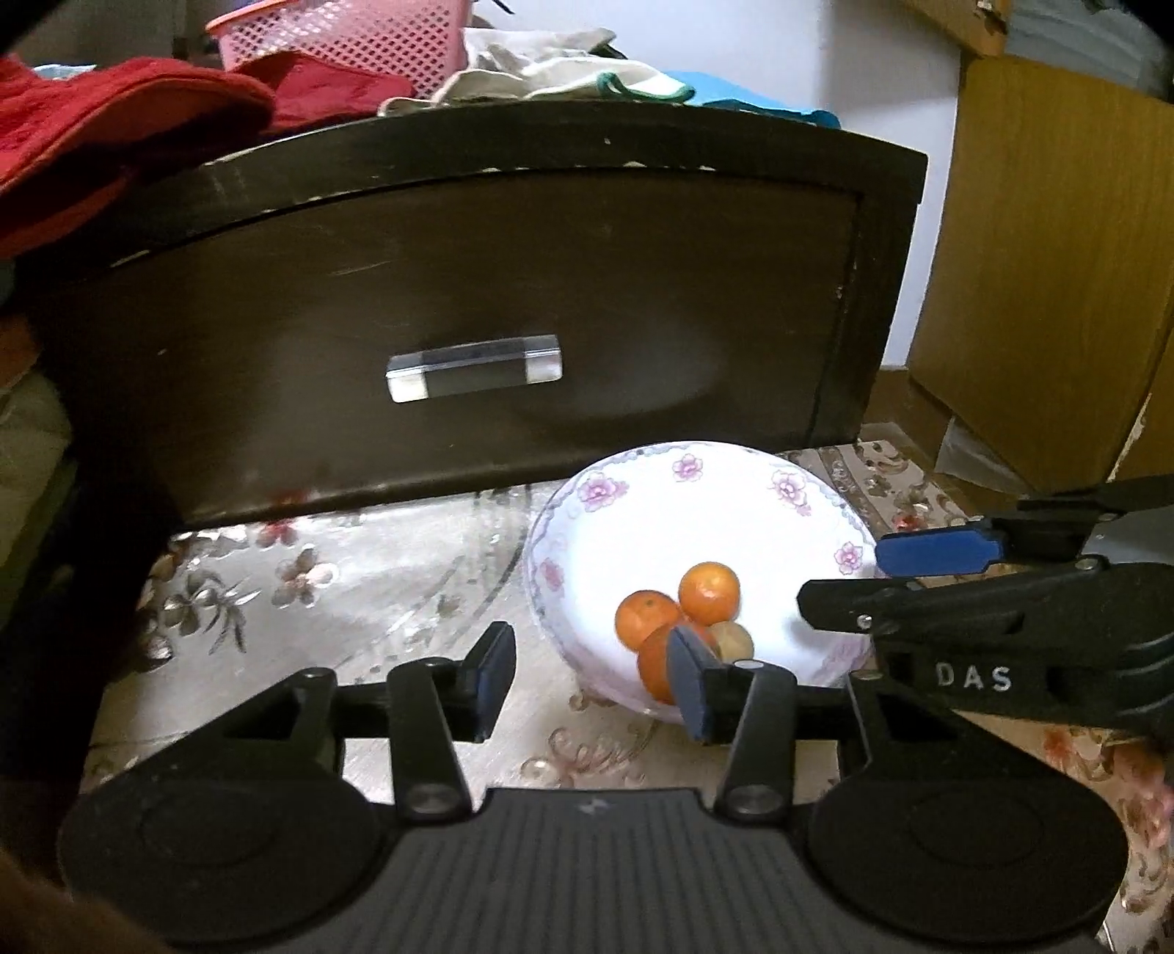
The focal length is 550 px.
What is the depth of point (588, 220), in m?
0.241
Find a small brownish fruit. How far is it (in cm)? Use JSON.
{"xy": [734, 641], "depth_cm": 22.8}
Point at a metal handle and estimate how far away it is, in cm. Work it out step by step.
Pixel: (473, 366)
Endpoints: (386, 380), (561, 355)
Apparent span = √((561 - 386)² + (380 - 355)²) = 177 px
Physical span ≈ 8.9 cm
Distance = focal length · physical span / apparent span = 550 · 8.9 / 177 = 27.7 cm
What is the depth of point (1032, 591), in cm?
9.2
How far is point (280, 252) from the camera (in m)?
0.212
